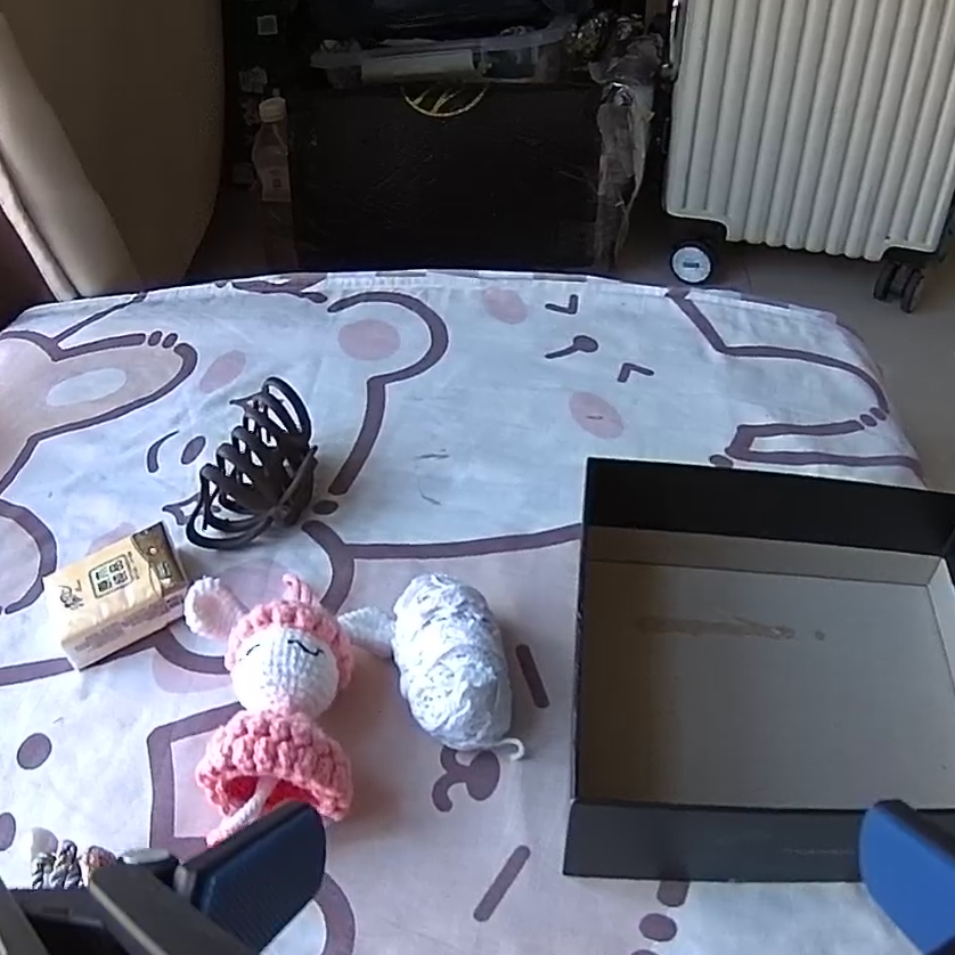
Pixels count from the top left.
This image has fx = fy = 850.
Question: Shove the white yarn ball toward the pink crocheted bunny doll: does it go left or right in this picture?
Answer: left

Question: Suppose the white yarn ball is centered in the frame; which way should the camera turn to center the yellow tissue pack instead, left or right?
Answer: left

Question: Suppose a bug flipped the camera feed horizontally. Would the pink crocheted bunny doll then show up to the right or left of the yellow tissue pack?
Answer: left

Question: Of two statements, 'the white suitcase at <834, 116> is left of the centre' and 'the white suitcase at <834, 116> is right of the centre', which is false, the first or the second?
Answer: the first

